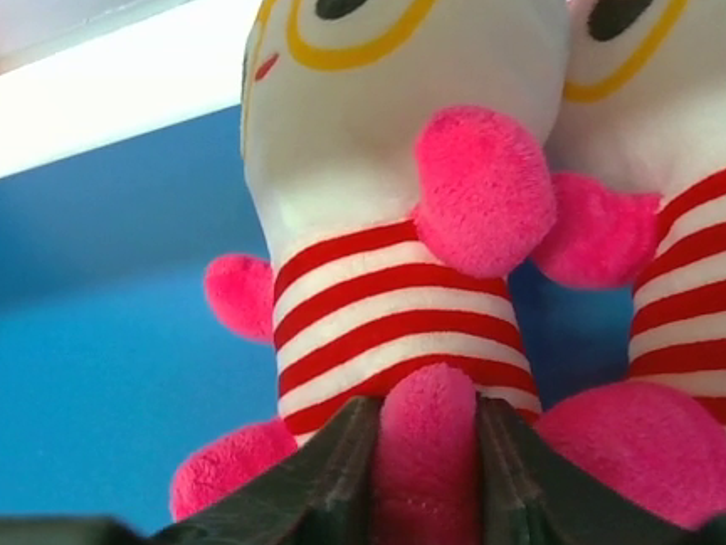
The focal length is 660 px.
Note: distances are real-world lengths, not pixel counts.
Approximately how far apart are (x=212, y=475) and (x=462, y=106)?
0.103 m

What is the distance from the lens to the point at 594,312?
208mm

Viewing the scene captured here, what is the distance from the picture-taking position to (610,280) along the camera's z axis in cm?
16.6

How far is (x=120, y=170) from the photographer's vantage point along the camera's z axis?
0.352 meters

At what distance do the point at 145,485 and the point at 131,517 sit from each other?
0.013m

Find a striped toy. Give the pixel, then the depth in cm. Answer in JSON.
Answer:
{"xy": [399, 170], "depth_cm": 15.4}

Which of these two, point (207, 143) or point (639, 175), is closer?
point (639, 175)

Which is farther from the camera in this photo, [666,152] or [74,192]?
[74,192]

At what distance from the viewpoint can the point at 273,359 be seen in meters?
0.261

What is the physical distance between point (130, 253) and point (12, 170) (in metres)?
0.136

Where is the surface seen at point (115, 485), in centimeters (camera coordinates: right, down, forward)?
(-9.8, 8.5, 26.8)

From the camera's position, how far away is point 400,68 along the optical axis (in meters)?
0.161

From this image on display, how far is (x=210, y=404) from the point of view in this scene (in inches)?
10.41

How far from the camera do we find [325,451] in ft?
0.341

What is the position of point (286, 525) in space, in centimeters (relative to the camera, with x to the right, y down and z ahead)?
(-0.8, 2.8, 7.3)

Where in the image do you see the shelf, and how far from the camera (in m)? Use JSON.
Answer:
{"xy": [46, 338], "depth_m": 0.320}

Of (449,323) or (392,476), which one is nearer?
(392,476)

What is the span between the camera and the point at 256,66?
19.3 centimetres

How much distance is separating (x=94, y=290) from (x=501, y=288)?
22.8 centimetres
